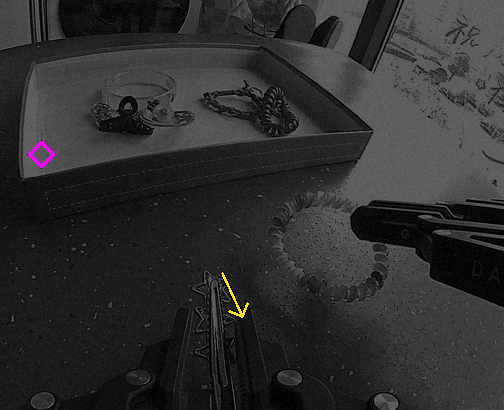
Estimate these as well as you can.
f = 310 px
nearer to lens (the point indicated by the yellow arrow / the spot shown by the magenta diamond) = The point indicated by the yellow arrow
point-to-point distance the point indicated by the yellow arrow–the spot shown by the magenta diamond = 200 mm
